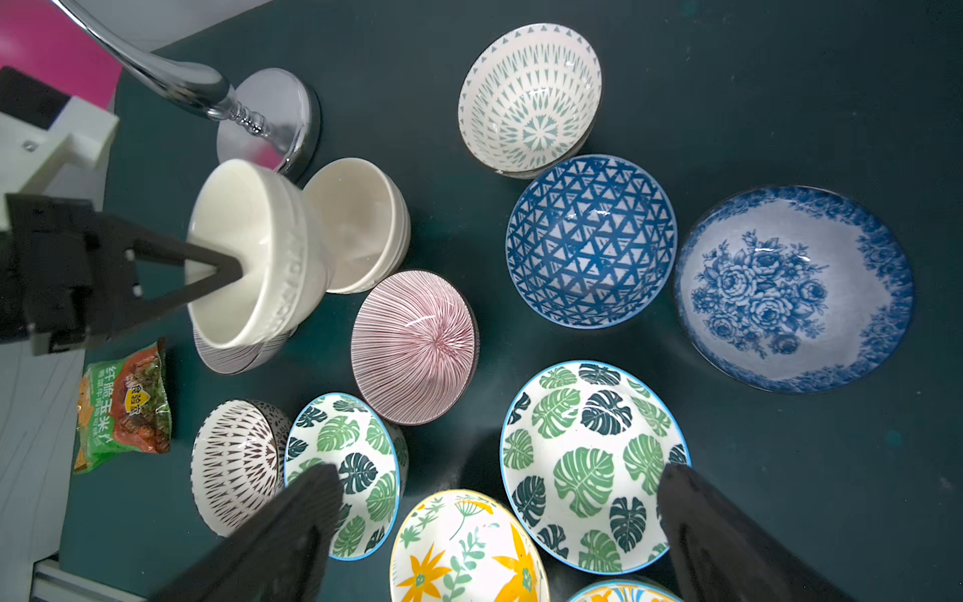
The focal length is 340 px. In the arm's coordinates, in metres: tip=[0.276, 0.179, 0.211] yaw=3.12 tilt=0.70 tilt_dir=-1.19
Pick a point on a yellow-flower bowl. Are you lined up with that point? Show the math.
Yellow-flower bowl: pixel (463, 553)
Where the gripper would land if it went straight down: (566, 407)
Gap right in the picture ≈ -0.091 m
Gap up in the picture ≈ -0.117 m
Picture right, in the arm's axes = (cos(yaw), sin(yaw)) = (cos(3.12), sin(3.12)) = (-1.000, 0.022)
Picture up, in the arm's axes = (-sin(yaw), cos(yaw)) = (-0.022, -1.000)
Move = gap right × picture right + gap up × picture up = -0.091 × (-1.000, 0.022) + (-0.117) × (-0.022, -1.000) = (0.094, 0.115) m
Target = tip + move = (0.276, 0.179) + (0.094, 0.115) = (0.370, 0.294) m
Length of the move = √(0.094² + 0.115²) = 0.149 m
Lined up (within 0.02 m)? 0.149 ≥ 0.02, so no
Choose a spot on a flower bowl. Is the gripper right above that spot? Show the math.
Flower bowl: pixel (590, 431)
Where the gripper would land if it went straight down: (566, 407)
Gap right in the picture ≈ 0.017 m
Gap up in the picture ≈ -0.017 m
Picture right, in the arm's axes = (cos(yaw), sin(yaw)) = (cos(3.12), sin(3.12)) = (-1.000, 0.022)
Picture up, in the arm's axes = (-sin(yaw), cos(yaw)) = (-0.022, -1.000)
Move = gap right × picture right + gap up × picture up = 0.017 × (-1.000, 0.022) + (-0.017) × (-0.022, -1.000) = (-0.017, 0.017) m
Target = tip + move = (0.276, 0.179) + (-0.017, 0.017) = (0.259, 0.196) m
Length of the move = √((-0.017)² + 0.017²) = 0.024 m
Lined up (within 0.02 m)? 0.024 ≥ 0.02, so no
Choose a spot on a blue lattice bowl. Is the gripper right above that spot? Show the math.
Blue lattice bowl: pixel (590, 239)
Where the gripper would land if it went straight down: (566, 407)
Gap right in the picture ≈ 0.023 m
Gap up in the picture ≈ 0.126 m
Picture right, in the arm's axes = (cos(yaw), sin(yaw)) = (cos(3.12), sin(3.12)) = (-1.000, 0.022)
Picture up, in the arm's axes = (-sin(yaw), cos(yaw)) = (-0.022, -1.000)
Move = gap right × picture right + gap up × picture up = 0.023 × (-1.000, 0.022) + 0.126 × (-0.022, -1.000) = (-0.026, -0.125) m
Target = tip + move = (0.276, 0.179) + (-0.026, -0.125) = (0.250, 0.054) m
Length of the move = √((-0.026)² + (-0.125)²) = 0.128 m
Lined up (within 0.02 m)? 0.128 ≥ 0.02, so no
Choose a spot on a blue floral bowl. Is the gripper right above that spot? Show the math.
Blue floral bowl: pixel (794, 277)
Where the gripper would land if it went straight down: (566, 407)
Gap right in the picture ≈ 0.163 m
Gap up in the picture ≈ 0.092 m
Picture right, in the arm's axes = (cos(yaw), sin(yaw)) = (cos(3.12), sin(3.12)) = (-1.000, 0.022)
Picture up, in the arm's axes = (-sin(yaw), cos(yaw)) = (-0.022, -1.000)
Move = gap right × picture right + gap up × picture up = 0.163 × (-1.000, 0.022) + 0.092 × (-0.022, -1.000) = (-0.165, -0.088) m
Target = tip + move = (0.276, 0.179) + (-0.165, -0.088) = (0.111, 0.091) m
Length of the move = √((-0.165)² + (-0.088)²) = 0.187 m
Lined up (within 0.02 m)? 0.187 ≥ 0.02, so no
